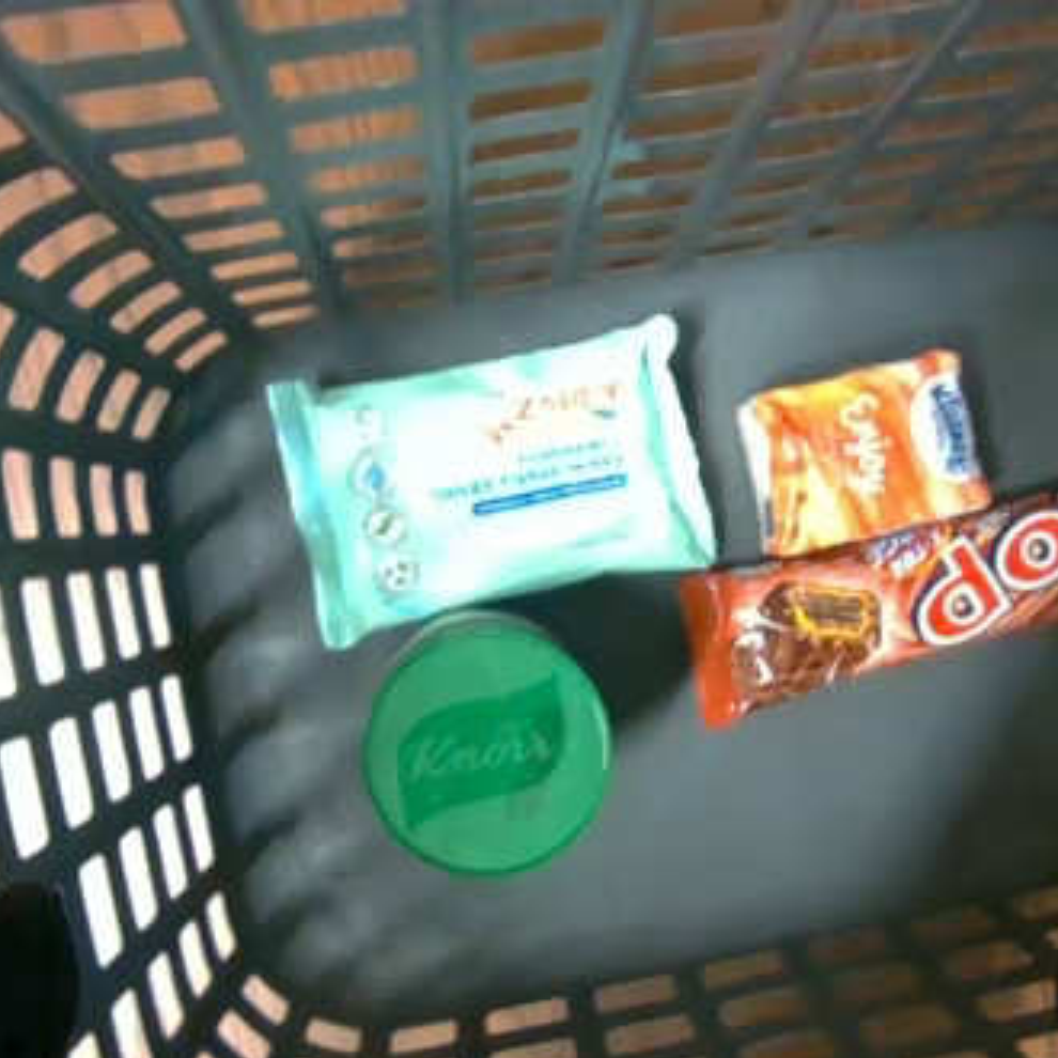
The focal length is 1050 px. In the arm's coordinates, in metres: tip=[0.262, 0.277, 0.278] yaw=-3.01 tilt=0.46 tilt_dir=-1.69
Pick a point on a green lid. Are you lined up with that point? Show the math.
Green lid: pixel (492, 719)
Going straight down, the gripper lands at: (470, 700)
Offset right in the picture ≈ 0.005 m
Offset up in the picture ≈ -0.006 m
Picture right, in the arm's axes = (cos(yaw), sin(yaw)) = (cos(-3.01), sin(-3.01)) = (-0.991, -0.131)
Picture up, in the arm's axes = (-sin(yaw), cos(yaw)) = (0.131, -0.991)
Move = offset right × picture right + offset up × picture up = 0.005 × (-0.991, -0.131) + (-0.006) × (0.131, -0.991) = (-0.006, 0.005) m
New position = tip + move = (0.262, 0.277) + (-0.006, 0.005) = (0.256, 0.282) m
Length of the move = √((-0.006)² + 0.005²) = 0.008 m
Lined up (within 0.02 m)? 0.008 < 0.02, so yes
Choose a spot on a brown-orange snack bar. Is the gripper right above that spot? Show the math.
Brown-orange snack bar: pixel (848, 610)
Going straight down, the gripper lands at: (470, 700)
Offset right in the picture ≈ 0.127 m
Offset up in the picture ≈ 0.022 m
Picture right, in the arm's axes = (cos(yaw), sin(yaw)) = (cos(-3.01), sin(-3.01)) = (-0.991, -0.131)
Picture up, in the arm's axes = (-sin(yaw), cos(yaw)) = (0.131, -0.991)
Move = offset right × picture right + offset up × picture up = 0.127 × (-0.991, -0.131) + 0.022 × (0.131, -0.991) = (-0.123, -0.038) m
New position = tip + move = (0.262, 0.277) + (-0.123, -0.038) = (0.139, 0.239) m
Length of the move = √((-0.123)² + (-0.038)²) = 0.129 m
Lined up (within 0.02 m)? 0.129 ≥ 0.02, so no
